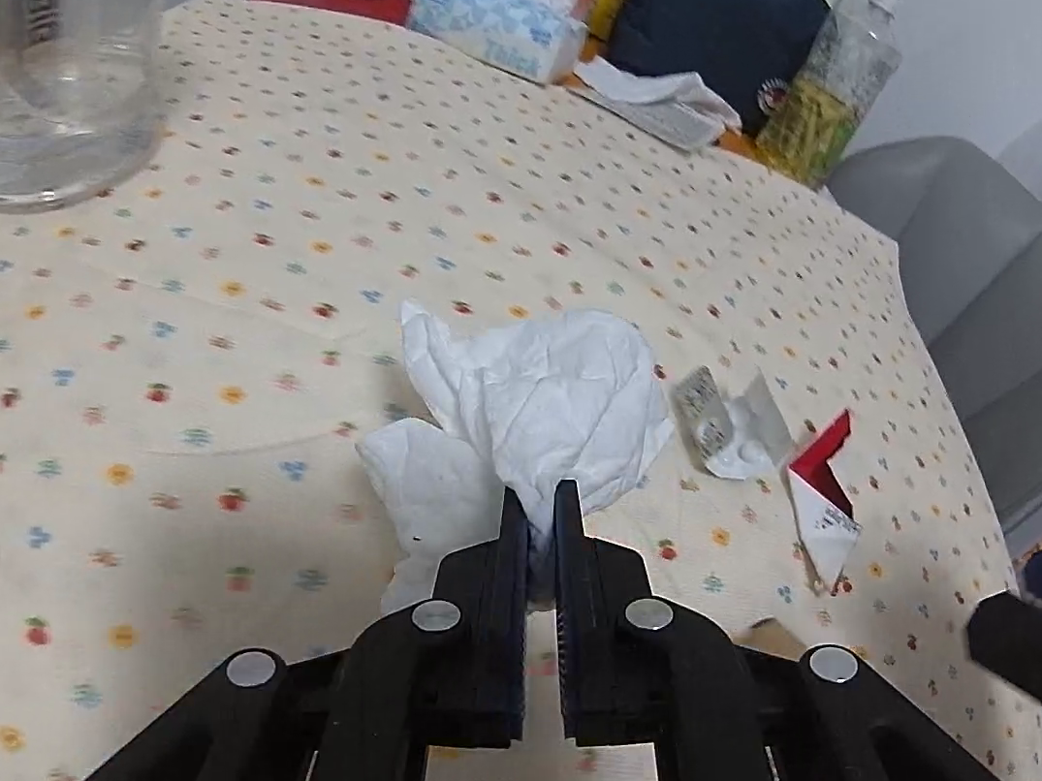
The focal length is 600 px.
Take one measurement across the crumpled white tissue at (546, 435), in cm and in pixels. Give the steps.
True size ≈ 8.5 cm
Edges: (364, 463), (671, 417)
Apparent size = √((671 − 364)² + (463 − 417)²) = 310 px
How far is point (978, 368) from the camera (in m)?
0.56
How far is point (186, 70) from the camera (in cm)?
30.7
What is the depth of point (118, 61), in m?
0.19
